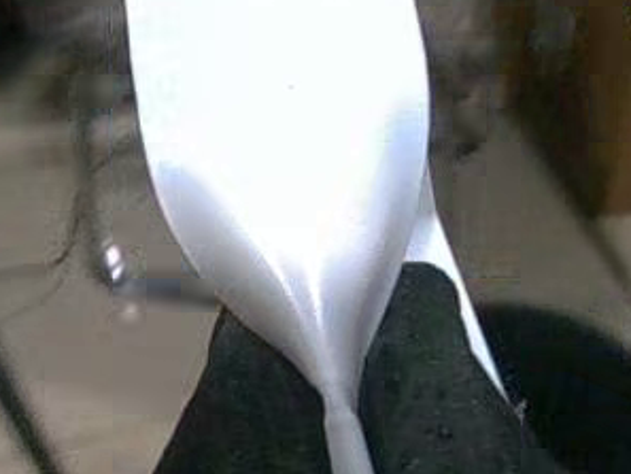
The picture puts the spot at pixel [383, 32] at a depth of 3.6 inches.
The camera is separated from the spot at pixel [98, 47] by 32.9 inches.
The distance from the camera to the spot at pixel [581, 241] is 43.3 inches.
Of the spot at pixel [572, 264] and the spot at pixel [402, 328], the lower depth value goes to the spot at pixel [402, 328].
